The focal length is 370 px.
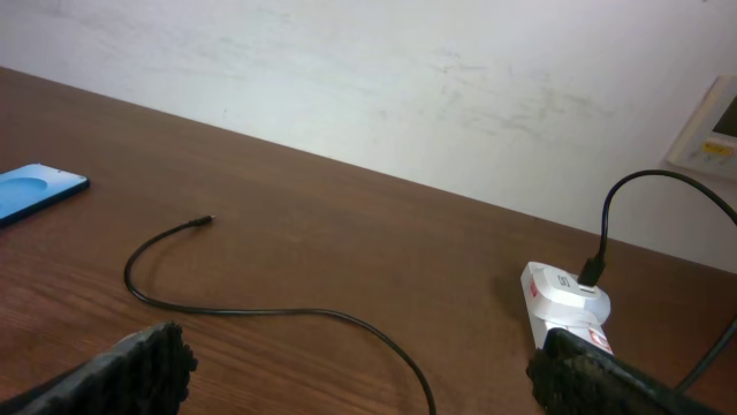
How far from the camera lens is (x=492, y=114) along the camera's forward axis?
56.7 cm

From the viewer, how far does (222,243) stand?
0.387m

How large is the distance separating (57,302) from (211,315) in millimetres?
114

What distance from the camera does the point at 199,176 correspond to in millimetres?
494

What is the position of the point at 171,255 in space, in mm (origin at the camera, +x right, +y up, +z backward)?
(-186, -47, -357)

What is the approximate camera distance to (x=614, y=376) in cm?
6.7

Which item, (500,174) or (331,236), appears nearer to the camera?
(331,236)

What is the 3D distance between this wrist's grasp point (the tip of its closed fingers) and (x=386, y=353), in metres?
0.233

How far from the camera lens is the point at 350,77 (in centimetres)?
58.5

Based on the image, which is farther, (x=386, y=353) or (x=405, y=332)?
(x=405, y=332)

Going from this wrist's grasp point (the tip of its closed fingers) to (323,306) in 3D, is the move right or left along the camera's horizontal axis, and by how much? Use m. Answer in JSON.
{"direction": "left", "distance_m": 0.038}

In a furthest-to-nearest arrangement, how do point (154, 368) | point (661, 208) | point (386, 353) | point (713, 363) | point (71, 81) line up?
point (71, 81) → point (661, 208) → point (713, 363) → point (386, 353) → point (154, 368)

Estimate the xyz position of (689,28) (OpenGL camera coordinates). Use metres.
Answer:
(0.413, 0.227, -0.473)

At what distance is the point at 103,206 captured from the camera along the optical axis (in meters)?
0.397

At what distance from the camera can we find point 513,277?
1.471 feet

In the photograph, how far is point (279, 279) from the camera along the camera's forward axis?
0.360 m

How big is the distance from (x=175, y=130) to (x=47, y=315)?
397 millimetres

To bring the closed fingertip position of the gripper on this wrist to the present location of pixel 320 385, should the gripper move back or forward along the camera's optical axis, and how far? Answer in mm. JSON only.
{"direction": "forward", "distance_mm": 178}

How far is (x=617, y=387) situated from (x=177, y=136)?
25.31 inches

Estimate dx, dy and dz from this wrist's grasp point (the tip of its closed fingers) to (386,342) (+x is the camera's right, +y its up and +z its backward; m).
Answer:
(0.018, -0.082, -0.225)

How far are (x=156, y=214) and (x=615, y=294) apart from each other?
1.826ft

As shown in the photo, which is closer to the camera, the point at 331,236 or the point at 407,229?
the point at 331,236

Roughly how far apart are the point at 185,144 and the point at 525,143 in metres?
0.523

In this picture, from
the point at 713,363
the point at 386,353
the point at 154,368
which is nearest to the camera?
the point at 154,368

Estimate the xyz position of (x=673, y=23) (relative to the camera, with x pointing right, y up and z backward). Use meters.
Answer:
(0.394, 0.233, -0.474)

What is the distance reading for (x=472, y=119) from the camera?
57.6 centimetres

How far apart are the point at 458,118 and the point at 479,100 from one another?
0.128ft
